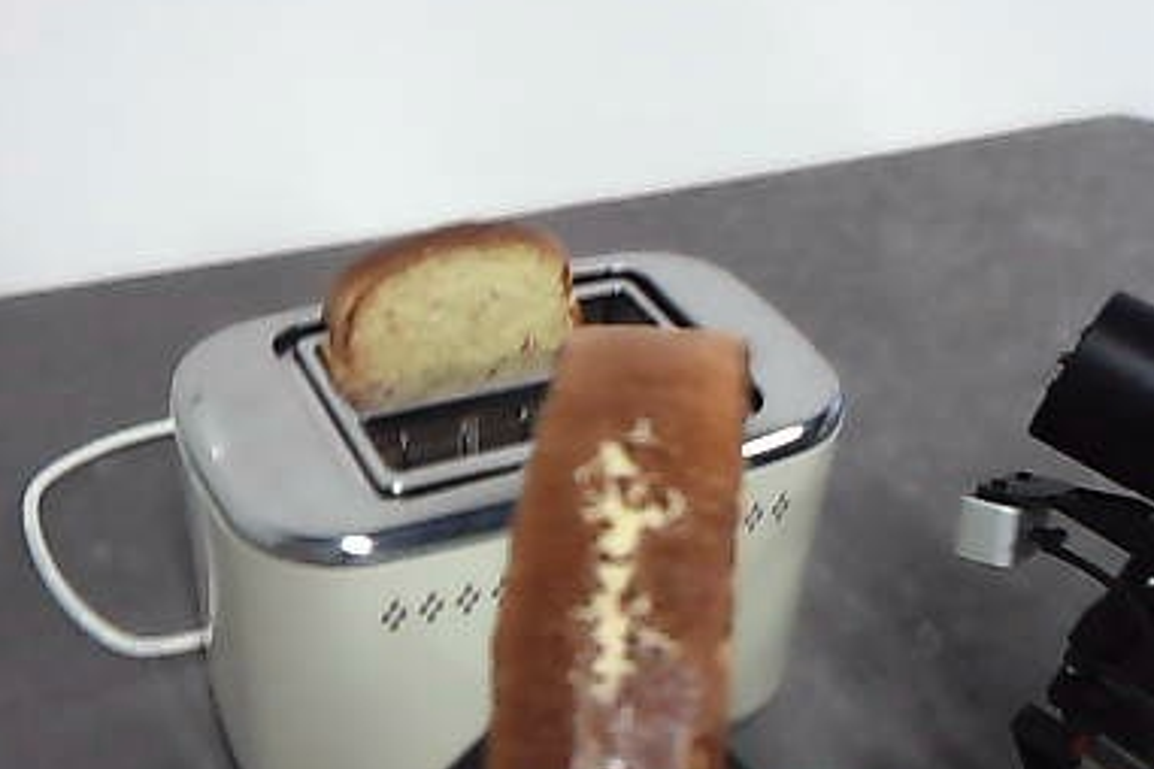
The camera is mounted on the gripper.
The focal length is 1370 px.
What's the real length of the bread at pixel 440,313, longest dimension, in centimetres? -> 9.8cm.
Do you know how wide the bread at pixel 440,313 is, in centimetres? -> 6.2cm.
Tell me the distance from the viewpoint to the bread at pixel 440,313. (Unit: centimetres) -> 52.8cm.
